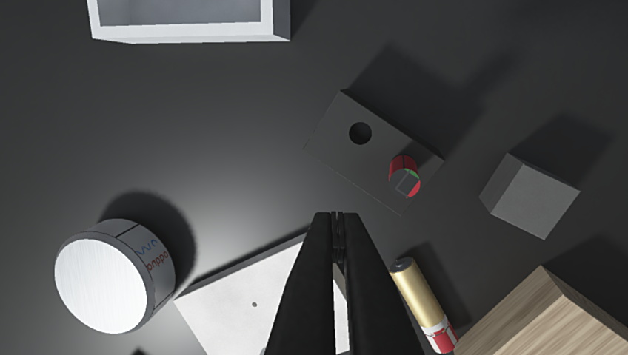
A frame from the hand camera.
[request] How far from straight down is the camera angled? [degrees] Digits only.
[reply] 19
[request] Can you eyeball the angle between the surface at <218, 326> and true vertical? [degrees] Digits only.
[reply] 90
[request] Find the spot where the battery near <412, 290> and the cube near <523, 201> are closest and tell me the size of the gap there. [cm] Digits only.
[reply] 6
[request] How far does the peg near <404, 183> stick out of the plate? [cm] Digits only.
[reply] 4
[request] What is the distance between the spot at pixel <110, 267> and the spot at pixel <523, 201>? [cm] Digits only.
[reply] 27
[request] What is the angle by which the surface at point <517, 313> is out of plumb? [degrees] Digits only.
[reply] 0
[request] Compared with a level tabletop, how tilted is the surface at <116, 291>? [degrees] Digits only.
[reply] 0
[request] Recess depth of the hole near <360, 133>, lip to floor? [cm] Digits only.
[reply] 2
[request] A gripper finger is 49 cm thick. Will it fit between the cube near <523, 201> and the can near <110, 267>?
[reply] no
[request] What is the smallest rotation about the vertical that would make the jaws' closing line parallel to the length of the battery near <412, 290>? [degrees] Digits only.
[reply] 58
